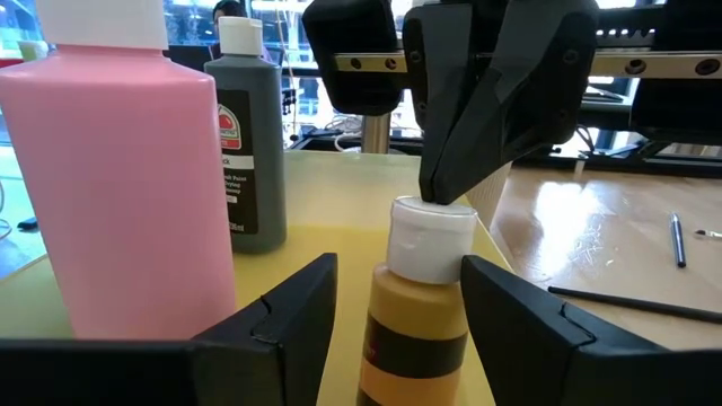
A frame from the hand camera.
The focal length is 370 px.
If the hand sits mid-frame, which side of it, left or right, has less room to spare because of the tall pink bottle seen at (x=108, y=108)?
left
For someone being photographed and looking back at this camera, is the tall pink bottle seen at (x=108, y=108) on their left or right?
right
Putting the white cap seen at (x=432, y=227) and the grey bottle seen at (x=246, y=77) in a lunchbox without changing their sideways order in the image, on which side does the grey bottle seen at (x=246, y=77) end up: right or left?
left
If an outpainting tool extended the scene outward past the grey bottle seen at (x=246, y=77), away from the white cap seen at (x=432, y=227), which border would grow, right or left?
left
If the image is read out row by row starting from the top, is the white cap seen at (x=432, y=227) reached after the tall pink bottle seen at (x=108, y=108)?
yes
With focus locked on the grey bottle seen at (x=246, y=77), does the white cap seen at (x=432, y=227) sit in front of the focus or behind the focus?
in front of the focus
